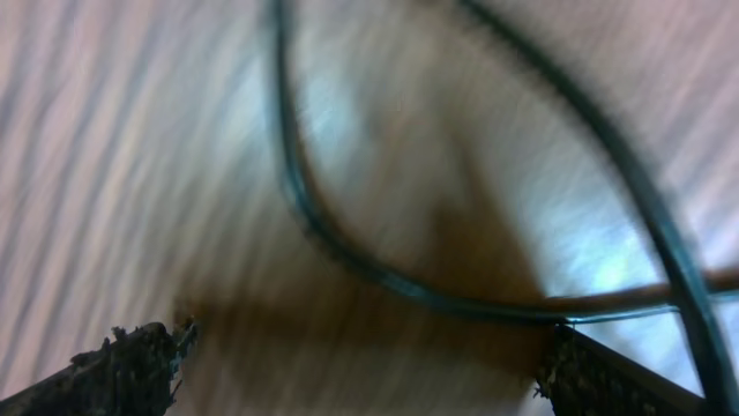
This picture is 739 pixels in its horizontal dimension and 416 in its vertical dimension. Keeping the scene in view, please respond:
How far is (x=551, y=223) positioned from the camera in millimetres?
90

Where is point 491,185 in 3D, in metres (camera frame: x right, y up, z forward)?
(0.030, 0.005, 0.090)

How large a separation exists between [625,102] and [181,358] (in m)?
0.124

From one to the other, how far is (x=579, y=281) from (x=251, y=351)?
8.7 cm

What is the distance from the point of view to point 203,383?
0.104 meters

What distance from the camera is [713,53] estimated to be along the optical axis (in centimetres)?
8.2

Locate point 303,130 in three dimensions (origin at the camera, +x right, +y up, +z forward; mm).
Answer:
(-15, 18, 90)

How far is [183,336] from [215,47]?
7.1 centimetres

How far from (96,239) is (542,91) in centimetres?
11.8

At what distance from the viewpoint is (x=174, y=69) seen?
8.9 cm

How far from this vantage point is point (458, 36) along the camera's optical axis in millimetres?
84

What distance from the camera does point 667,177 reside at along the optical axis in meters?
0.087

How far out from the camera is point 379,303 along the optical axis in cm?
9.7

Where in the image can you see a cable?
(303, 201)

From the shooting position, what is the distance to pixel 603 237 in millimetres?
90
